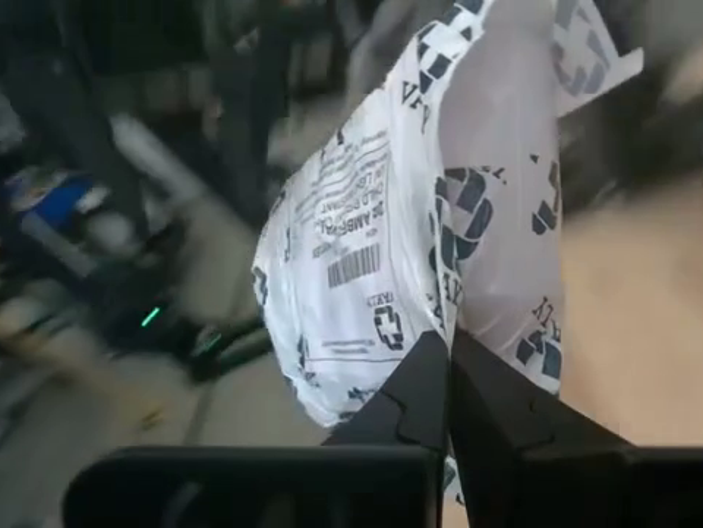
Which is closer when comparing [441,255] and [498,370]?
[498,370]

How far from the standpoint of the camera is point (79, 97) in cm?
21.3

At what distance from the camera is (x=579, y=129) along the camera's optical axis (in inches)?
19.59

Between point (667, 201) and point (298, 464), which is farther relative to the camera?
point (667, 201)

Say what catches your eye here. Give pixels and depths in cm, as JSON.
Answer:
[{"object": "packet", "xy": [426, 220], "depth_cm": 11.0}]

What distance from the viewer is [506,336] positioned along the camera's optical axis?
0.389 feet

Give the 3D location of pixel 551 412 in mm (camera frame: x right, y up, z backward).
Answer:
(28, -21, -64)

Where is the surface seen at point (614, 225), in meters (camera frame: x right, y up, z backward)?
(0.243, 0.036, -0.417)

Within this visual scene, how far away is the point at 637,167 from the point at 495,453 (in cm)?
46.1

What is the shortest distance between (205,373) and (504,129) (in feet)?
2.122

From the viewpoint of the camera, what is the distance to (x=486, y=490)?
71 mm

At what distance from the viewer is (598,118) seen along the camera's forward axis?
1.603ft

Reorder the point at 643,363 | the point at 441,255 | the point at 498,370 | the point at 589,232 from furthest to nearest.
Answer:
the point at 589,232 → the point at 643,363 → the point at 441,255 → the point at 498,370

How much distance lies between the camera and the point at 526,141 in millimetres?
120

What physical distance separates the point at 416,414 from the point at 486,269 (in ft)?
0.195

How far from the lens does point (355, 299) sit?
0.436ft

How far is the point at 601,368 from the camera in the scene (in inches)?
13.39

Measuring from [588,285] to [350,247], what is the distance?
0.332 m
